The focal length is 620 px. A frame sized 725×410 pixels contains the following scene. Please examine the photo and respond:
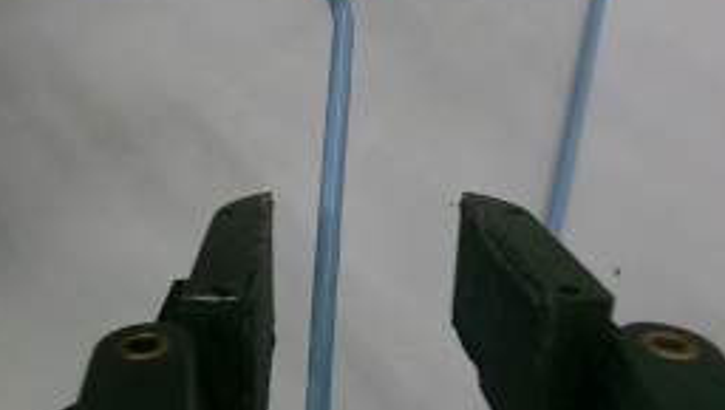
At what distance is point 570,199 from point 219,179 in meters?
0.110

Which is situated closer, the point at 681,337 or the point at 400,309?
the point at 681,337

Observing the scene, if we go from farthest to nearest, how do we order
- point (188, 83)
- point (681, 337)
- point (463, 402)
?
point (188, 83)
point (463, 402)
point (681, 337)

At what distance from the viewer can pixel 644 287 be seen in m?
0.178

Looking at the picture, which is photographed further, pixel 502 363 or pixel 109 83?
pixel 109 83

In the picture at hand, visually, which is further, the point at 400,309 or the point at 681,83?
the point at 681,83

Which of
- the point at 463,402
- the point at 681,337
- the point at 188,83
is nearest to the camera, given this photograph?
the point at 681,337

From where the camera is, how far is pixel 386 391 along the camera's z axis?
166 mm

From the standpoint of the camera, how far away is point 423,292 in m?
0.179

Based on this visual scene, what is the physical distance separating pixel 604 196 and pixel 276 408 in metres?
0.115

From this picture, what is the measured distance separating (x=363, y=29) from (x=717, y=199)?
0.127 metres

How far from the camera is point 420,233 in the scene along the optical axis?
0.188 metres

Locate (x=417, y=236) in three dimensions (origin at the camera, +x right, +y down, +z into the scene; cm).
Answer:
(1.6, 0.9, 18.7)

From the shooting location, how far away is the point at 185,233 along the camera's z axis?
19.1 centimetres

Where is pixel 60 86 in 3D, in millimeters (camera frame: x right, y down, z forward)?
(-113, -45, 222)

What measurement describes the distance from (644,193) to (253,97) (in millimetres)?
130

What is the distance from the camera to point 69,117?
0.215 metres

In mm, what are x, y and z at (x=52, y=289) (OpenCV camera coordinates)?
(-96, 26, 183)

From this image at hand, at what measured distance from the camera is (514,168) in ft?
0.647

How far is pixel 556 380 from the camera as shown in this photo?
0.076 m

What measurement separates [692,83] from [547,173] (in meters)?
0.060

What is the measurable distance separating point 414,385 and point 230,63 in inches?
5.16

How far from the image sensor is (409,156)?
0.659 ft
